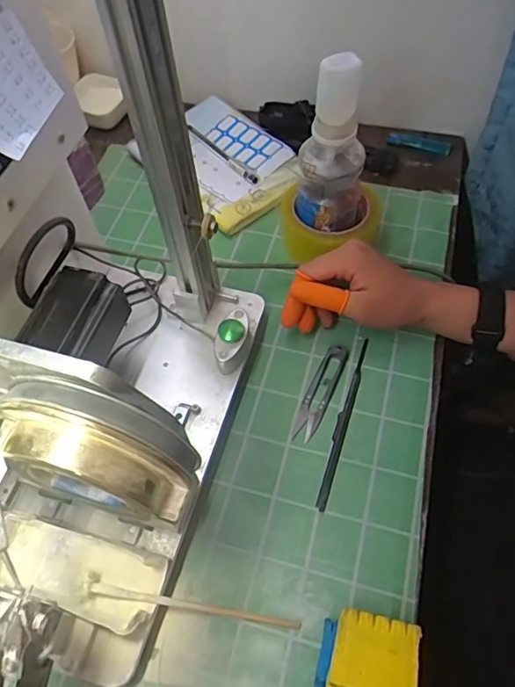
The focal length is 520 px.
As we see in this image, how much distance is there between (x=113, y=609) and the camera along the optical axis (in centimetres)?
37.4

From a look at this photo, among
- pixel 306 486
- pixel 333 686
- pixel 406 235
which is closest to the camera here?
pixel 333 686

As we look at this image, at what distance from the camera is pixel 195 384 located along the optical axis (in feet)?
1.550

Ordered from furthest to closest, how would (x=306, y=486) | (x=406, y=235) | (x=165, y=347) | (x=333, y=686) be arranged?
1. (x=406, y=235)
2. (x=165, y=347)
3. (x=306, y=486)
4. (x=333, y=686)

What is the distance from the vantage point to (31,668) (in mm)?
291

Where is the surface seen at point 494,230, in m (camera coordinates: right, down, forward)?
(0.285, -0.136, 0.624)

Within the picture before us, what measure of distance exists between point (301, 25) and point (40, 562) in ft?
2.047

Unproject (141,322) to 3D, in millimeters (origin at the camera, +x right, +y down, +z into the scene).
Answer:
(-114, -20, 513)

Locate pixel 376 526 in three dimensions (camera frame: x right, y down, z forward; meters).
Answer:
(0.096, 0.147, 0.417)

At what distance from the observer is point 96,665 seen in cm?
35.7

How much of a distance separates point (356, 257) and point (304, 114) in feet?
0.893

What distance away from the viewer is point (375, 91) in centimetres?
65.4

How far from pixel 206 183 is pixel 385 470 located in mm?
376

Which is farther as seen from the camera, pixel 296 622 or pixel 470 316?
pixel 470 316

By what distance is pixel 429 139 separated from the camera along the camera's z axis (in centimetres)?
62.6

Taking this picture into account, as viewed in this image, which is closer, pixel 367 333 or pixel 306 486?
pixel 306 486

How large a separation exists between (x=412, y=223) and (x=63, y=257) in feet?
1.203

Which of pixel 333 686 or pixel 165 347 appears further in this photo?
pixel 165 347

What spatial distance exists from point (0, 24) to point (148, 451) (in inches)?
10.18

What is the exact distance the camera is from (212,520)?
0.427 meters

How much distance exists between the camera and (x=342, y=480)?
43.8 cm

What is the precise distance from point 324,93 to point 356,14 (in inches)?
8.42

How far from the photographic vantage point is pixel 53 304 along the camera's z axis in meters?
0.395
